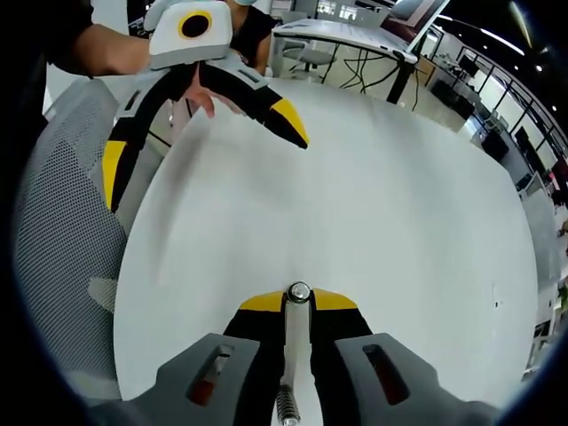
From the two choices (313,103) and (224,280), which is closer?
(224,280)

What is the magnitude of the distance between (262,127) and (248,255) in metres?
0.19

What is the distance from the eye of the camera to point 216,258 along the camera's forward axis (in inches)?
6.50

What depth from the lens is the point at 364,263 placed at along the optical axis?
0.18m

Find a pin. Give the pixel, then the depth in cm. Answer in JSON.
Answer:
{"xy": [297, 294], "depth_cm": 11.9}

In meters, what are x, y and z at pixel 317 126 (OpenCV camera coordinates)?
(0.040, -0.133, 0.277)

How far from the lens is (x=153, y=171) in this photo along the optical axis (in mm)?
209

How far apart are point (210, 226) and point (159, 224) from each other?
0.07 meters

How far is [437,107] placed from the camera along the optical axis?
2495mm

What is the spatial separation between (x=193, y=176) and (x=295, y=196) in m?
0.13

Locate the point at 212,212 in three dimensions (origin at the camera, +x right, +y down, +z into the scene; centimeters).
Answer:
(-8.4, 0.3, 18.8)

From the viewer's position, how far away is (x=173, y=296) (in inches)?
5.52

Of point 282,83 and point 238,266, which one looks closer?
point 238,266

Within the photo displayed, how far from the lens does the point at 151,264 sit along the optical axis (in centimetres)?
15.0

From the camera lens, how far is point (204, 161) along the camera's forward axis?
22.0cm

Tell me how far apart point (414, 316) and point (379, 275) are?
0.07 metres

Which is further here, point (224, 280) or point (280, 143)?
point (280, 143)

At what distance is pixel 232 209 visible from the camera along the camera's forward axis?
0.19 m
